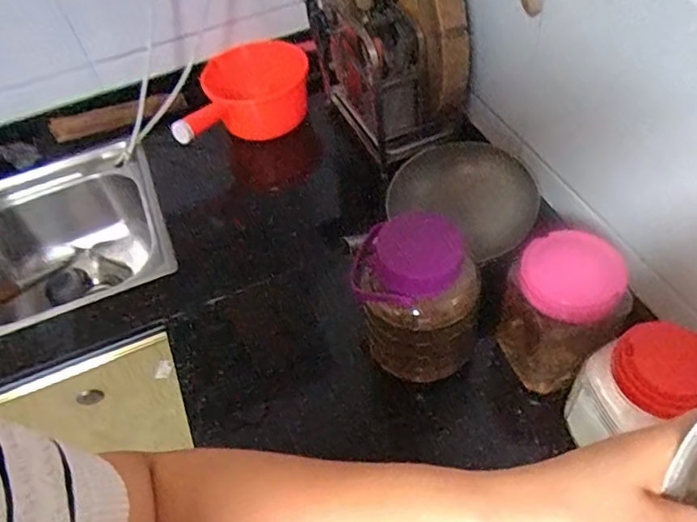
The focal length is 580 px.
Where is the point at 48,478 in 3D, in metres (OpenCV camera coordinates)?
(-0.136, 0.099, 0.262)

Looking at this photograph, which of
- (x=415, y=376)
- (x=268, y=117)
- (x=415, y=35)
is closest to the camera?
(x=415, y=376)

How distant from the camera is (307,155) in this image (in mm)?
1260

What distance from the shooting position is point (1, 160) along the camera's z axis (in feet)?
3.494

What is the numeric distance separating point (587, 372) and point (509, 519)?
14.59 inches

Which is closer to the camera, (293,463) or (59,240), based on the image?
(293,463)

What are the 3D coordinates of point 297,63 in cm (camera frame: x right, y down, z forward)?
(-9.2, -35.4, 103.5)

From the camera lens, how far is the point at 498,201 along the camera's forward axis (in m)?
0.847

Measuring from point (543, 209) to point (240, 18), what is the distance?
76.5 centimetres

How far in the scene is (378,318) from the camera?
65.7cm

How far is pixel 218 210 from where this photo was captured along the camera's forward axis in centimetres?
114.7

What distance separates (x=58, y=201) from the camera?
112.7cm

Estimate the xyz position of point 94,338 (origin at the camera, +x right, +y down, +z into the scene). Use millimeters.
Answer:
(-379, 115, 861)

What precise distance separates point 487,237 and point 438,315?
0.252 metres

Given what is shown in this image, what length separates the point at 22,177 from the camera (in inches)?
42.12

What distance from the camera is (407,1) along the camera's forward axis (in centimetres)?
82.2

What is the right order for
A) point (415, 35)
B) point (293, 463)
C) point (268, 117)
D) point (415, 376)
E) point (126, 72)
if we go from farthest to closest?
point (126, 72) > point (268, 117) > point (415, 35) > point (415, 376) > point (293, 463)

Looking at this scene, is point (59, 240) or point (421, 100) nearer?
point (421, 100)

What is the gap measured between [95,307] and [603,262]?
0.711 m

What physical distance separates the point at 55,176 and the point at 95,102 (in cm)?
16.3

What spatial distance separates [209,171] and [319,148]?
0.241 meters

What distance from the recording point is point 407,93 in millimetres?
890

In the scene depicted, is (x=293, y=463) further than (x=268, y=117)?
No
